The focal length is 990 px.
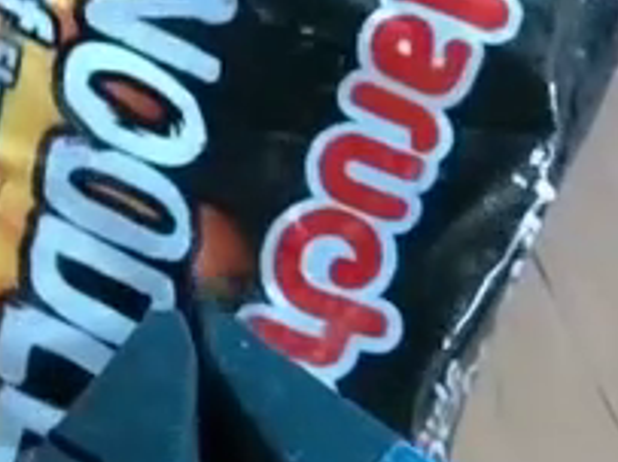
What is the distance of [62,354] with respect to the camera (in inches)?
4.23

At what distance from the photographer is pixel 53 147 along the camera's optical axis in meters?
0.111

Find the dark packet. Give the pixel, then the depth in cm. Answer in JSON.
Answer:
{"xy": [187, 44], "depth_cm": 11.5}

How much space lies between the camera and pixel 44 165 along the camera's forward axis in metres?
0.111

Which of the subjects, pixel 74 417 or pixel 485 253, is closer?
pixel 74 417

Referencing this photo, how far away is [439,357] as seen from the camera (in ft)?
0.373

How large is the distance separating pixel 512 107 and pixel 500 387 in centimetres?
4.2

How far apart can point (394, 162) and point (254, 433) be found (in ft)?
0.147

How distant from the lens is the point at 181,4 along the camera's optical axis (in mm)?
116

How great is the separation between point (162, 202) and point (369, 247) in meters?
0.024

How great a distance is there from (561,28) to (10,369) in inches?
2.96

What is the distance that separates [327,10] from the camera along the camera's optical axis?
11.8 cm

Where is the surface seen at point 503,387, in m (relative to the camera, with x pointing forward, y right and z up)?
(0.142, 0.025, -0.021)

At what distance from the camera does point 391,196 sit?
115mm

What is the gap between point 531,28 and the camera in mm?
121

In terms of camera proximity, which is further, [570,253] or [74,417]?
[570,253]

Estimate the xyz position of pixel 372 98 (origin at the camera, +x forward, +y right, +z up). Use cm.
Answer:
(11.6, 0.7, 1.5)

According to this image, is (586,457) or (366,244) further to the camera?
(586,457)
